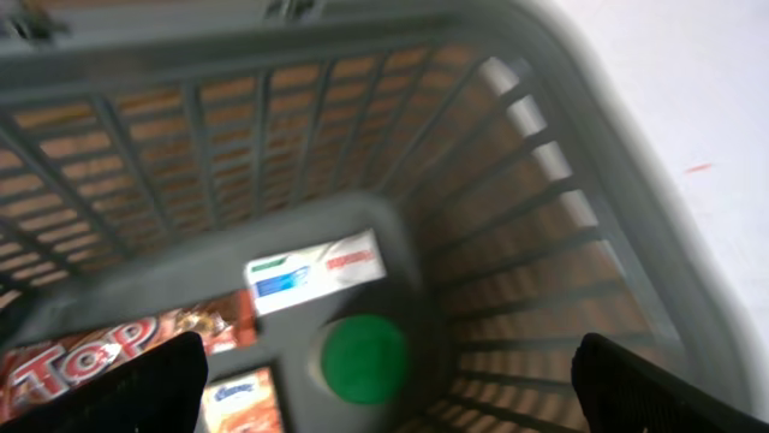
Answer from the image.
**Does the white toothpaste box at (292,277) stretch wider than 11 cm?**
no

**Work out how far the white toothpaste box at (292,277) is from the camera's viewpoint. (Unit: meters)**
Depth: 0.35 m.

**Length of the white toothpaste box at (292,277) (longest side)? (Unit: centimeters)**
I'd say 13 cm.

